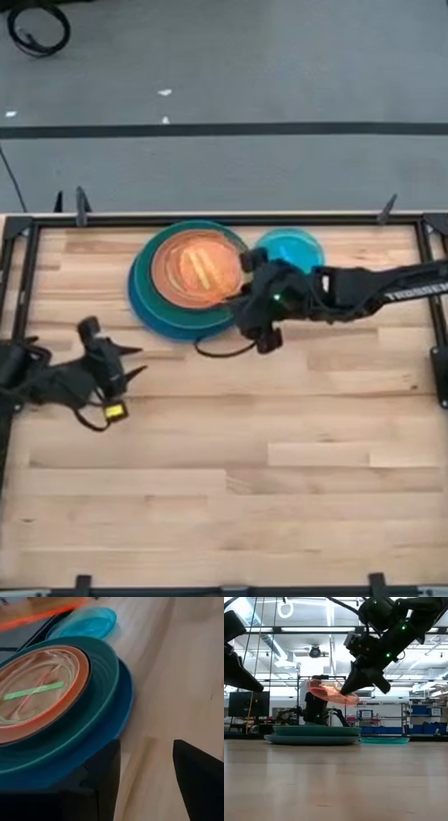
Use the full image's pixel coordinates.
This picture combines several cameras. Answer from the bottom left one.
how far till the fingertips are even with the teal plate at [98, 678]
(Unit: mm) Approx. 191 millimetres.
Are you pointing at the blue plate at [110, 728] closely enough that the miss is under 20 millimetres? No.
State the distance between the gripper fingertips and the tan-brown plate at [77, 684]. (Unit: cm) Approx. 19.2 centimetres.
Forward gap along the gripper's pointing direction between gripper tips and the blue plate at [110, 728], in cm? Approx. 12.5 centimetres.
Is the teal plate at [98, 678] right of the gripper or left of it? Left.
